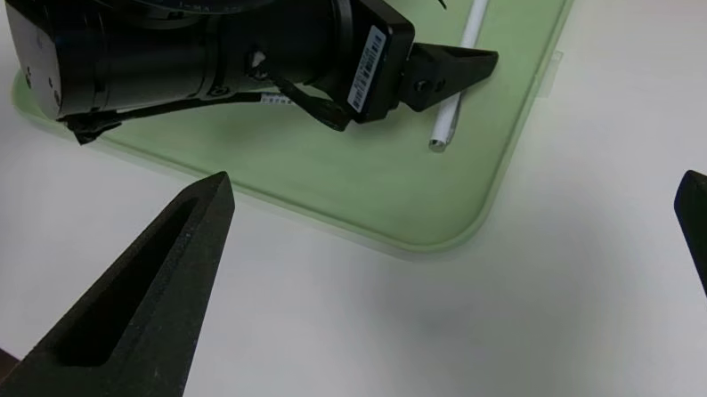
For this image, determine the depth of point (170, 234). 10.0 cm
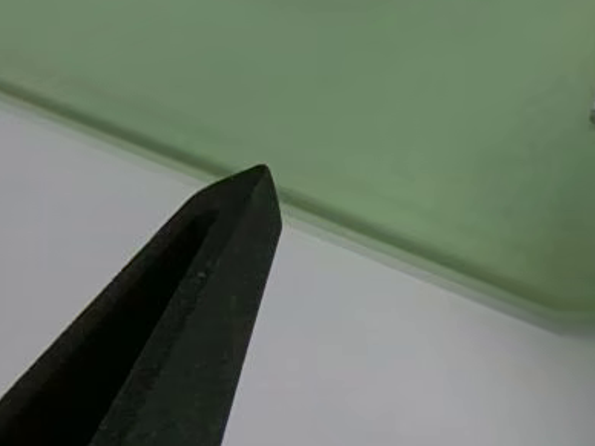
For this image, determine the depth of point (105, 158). 39.6 cm
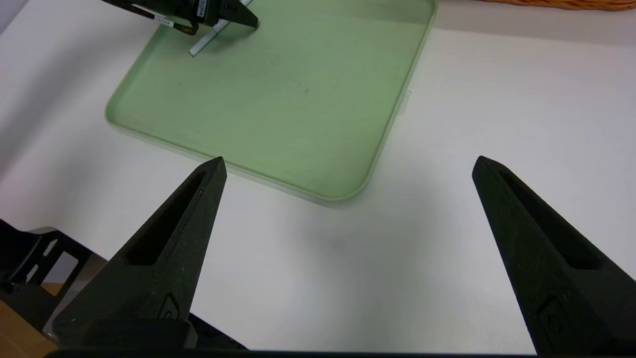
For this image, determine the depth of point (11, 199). 43.7 cm
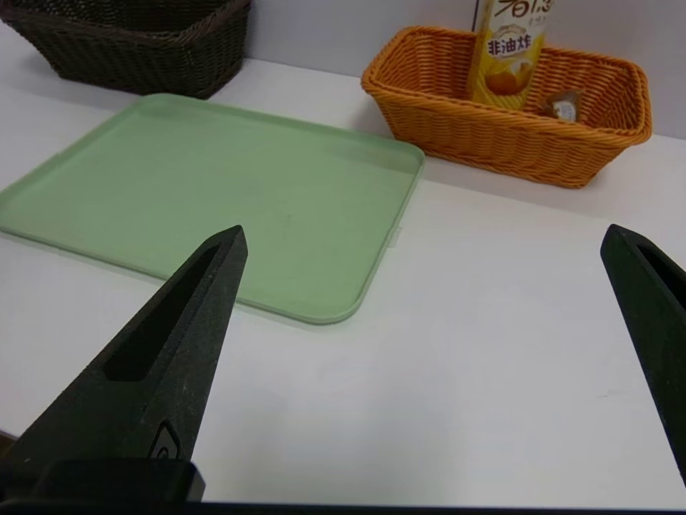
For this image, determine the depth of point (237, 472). 29.8 cm
